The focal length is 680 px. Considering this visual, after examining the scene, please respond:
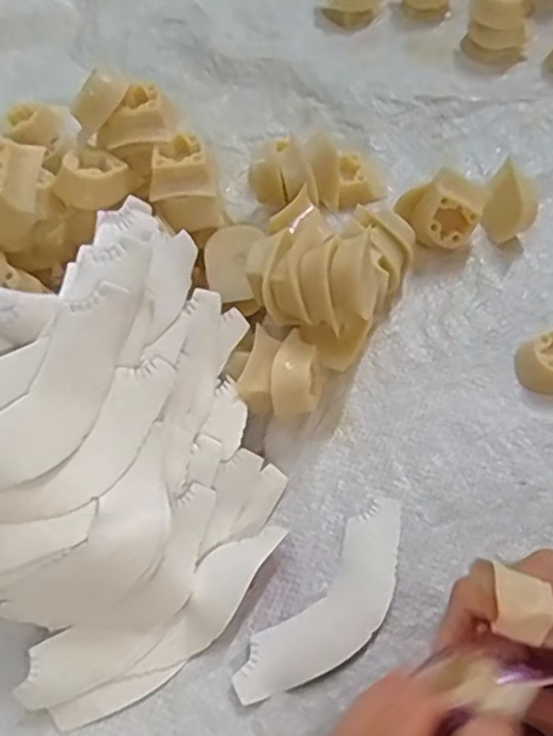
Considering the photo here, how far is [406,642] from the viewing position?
319 mm

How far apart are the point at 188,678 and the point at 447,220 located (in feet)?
0.958

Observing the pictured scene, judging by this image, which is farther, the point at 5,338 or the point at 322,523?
the point at 322,523

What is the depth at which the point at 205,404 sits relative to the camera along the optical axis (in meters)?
0.345

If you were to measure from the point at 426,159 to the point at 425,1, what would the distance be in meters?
0.169

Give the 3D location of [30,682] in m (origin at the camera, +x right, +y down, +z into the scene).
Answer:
(-0.109, 0.140, 0.310)

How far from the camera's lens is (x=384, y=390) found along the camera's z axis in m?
0.389

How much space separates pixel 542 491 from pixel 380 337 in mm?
127

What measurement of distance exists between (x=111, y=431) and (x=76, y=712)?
5.15 inches

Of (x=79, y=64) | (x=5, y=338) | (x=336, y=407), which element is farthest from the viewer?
(x=79, y=64)

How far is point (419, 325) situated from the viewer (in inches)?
16.10

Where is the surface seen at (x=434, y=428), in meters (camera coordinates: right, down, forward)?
(0.088, 0.034, 0.375)

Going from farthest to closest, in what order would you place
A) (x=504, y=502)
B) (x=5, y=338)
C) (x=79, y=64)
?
1. (x=79, y=64)
2. (x=504, y=502)
3. (x=5, y=338)

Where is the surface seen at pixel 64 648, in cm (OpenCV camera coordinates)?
(-9.5, 12.8, 31.6)

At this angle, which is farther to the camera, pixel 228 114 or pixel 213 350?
pixel 228 114

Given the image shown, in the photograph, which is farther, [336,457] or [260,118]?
[260,118]

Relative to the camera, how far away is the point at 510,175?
1.354ft

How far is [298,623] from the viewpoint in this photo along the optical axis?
325 mm

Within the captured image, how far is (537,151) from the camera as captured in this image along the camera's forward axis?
463mm

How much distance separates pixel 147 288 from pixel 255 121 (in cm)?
24.5

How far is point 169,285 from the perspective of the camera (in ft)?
1.097

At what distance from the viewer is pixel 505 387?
38.4 cm

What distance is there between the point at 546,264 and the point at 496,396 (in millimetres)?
102
